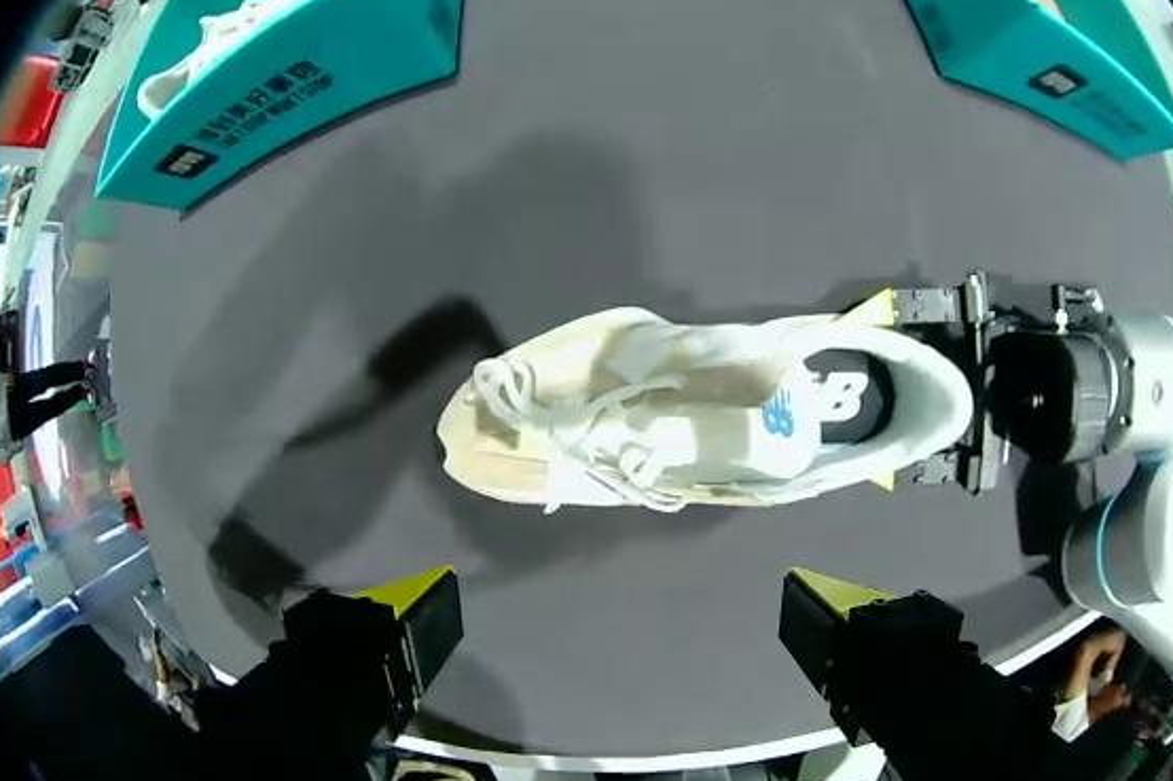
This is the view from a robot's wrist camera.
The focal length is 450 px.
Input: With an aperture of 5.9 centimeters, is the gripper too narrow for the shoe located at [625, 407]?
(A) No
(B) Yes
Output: B
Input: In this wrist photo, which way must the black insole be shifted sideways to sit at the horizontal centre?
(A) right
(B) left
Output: B
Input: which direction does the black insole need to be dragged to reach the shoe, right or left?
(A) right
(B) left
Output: B
